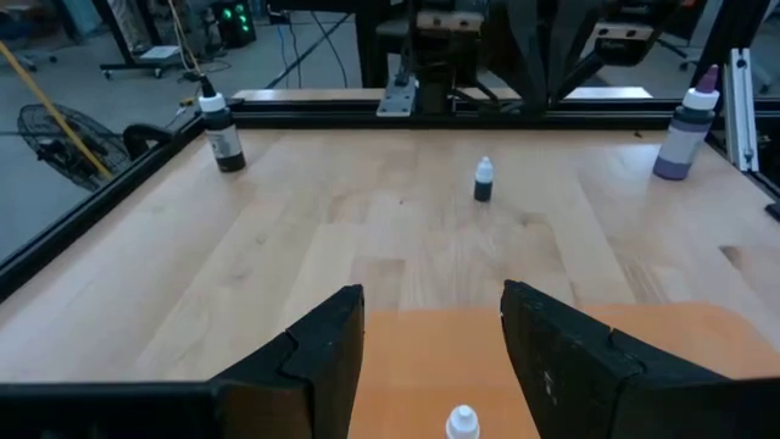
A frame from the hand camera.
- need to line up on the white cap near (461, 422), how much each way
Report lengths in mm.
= 24 right, 107 down
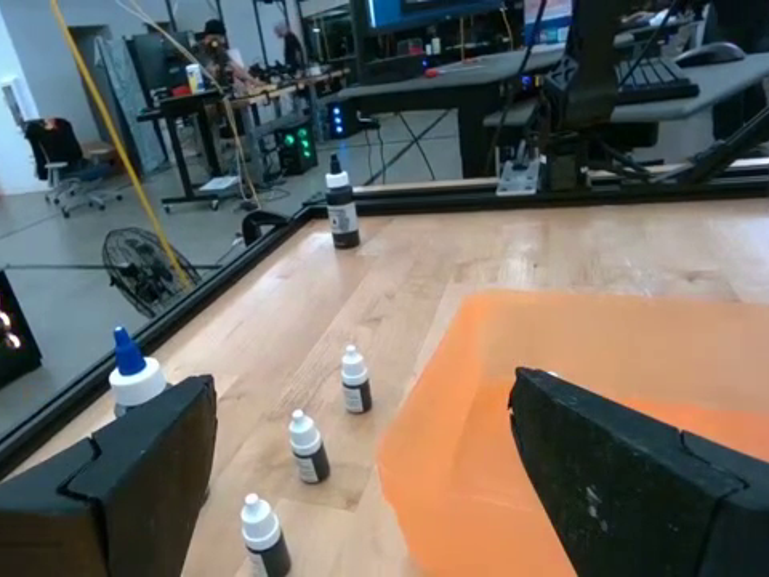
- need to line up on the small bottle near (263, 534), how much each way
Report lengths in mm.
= 34 left, 137 down
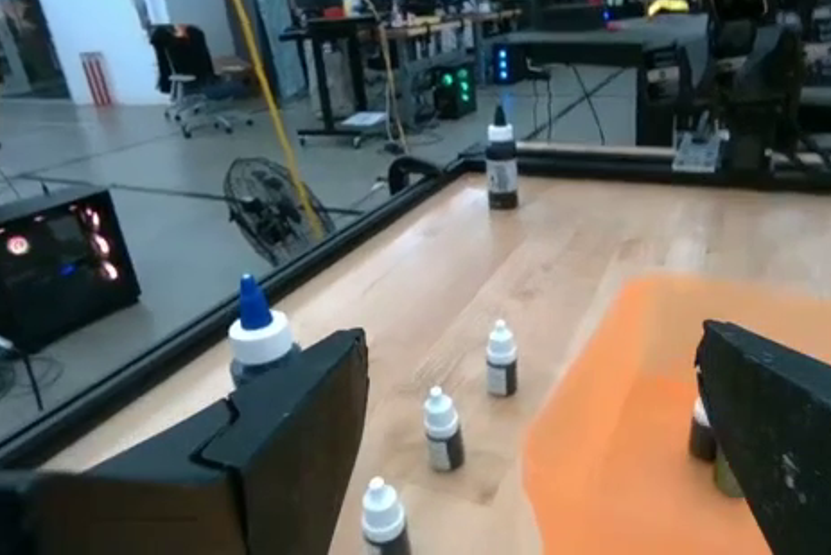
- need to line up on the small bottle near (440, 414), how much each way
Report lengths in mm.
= 28 left, 132 down
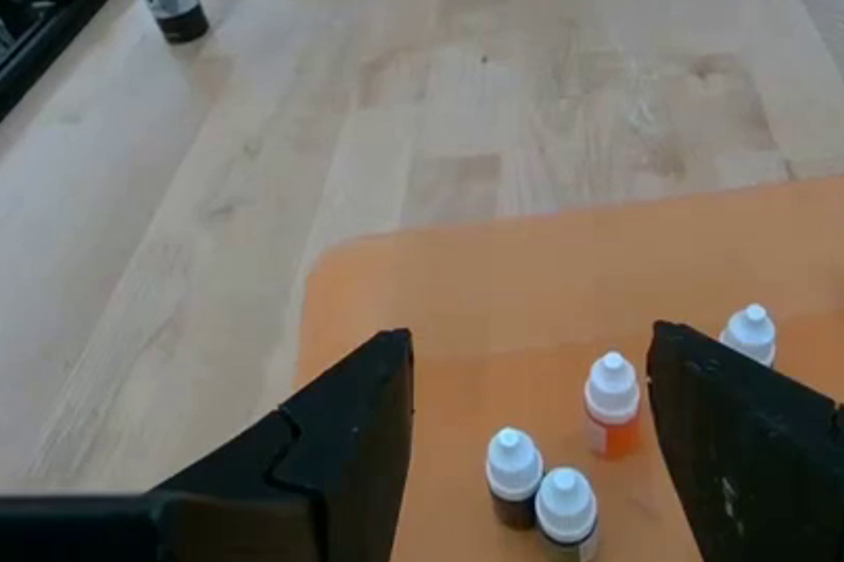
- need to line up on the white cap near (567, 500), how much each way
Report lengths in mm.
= 19 right, 82 down
